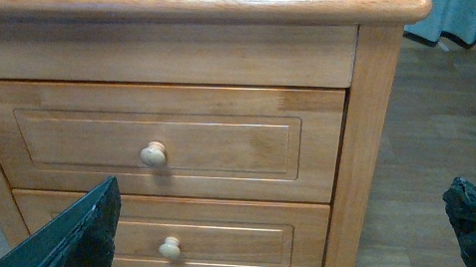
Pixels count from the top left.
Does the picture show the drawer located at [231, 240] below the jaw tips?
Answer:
yes
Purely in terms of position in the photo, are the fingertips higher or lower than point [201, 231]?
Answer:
higher
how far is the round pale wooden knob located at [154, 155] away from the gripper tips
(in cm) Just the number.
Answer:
30.7
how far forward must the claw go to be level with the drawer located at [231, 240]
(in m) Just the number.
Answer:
0.252
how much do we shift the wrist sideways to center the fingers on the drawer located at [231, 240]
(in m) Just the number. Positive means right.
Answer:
-0.025
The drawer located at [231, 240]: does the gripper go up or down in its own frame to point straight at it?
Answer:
down
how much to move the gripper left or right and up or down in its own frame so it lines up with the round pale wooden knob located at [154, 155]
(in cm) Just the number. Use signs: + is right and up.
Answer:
[-9.7, -17.5]
